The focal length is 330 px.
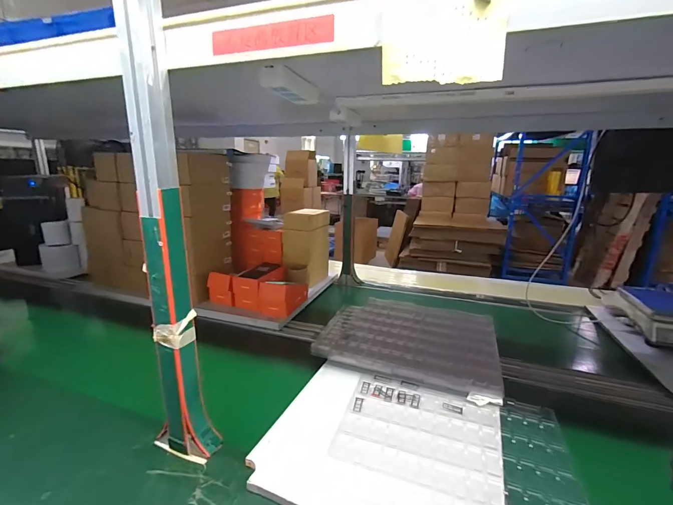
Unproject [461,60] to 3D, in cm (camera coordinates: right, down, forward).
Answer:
(13.1, -19.9, 34.5)

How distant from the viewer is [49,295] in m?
1.597

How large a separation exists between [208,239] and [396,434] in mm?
921

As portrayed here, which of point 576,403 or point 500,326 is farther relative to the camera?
point 500,326

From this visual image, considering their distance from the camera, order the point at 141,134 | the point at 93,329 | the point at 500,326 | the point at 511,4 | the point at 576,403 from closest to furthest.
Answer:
the point at 511,4, the point at 141,134, the point at 576,403, the point at 500,326, the point at 93,329

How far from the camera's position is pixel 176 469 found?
22.58 inches

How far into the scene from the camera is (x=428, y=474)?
54.0 cm

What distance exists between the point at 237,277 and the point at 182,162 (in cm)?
40.9

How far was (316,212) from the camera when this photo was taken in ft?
4.547

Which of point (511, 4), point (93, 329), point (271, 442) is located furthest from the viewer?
point (93, 329)

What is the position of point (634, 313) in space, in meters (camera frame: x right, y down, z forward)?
(0.921, 0.190, 1.025)

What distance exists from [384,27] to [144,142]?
346 millimetres

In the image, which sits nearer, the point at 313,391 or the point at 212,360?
the point at 313,391

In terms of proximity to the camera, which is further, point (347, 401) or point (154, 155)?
point (347, 401)

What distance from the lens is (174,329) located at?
1.741ft

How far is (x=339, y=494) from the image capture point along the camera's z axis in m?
0.518

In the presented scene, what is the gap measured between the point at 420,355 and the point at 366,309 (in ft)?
0.954

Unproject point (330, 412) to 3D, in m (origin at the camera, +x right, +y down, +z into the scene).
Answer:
(-0.012, 0.323, 0.670)

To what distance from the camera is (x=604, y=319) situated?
1.182 m

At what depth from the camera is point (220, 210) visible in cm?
123.7

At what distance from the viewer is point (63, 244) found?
1.570m

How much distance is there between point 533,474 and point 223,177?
3.920 feet

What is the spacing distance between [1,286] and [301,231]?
1.425 meters
